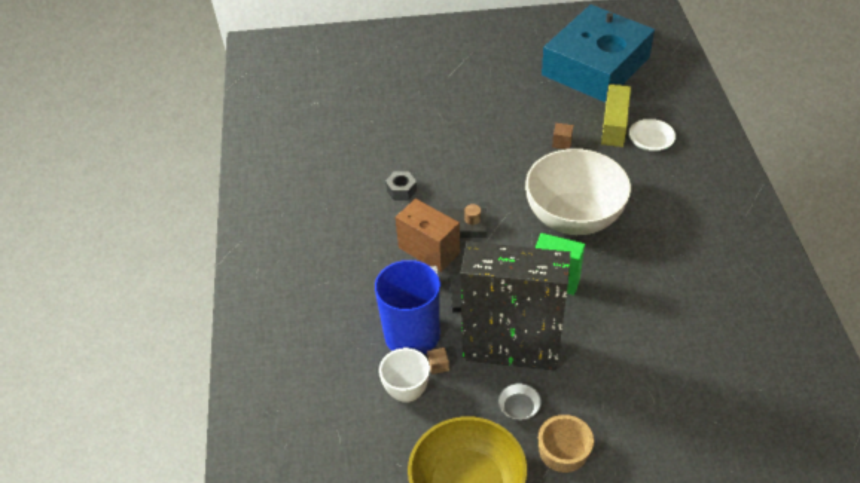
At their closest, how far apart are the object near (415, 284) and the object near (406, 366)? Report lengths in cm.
1.6 cm.
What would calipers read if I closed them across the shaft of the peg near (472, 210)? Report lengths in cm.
2.2 cm.
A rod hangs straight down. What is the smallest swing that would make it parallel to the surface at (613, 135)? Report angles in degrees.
0 deg.
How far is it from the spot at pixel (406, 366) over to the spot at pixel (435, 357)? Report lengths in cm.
3.7 cm.
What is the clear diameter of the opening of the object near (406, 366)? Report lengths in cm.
5.5 cm.
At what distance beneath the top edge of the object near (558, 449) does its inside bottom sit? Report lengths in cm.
2.4 cm.
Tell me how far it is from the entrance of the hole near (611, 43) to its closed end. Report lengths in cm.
1.3 cm.
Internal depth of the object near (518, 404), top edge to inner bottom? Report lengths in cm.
1.1 cm.
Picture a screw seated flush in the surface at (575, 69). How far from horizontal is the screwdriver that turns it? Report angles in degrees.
1 deg.
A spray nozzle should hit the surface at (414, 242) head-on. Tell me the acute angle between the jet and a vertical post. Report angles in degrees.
90 deg.
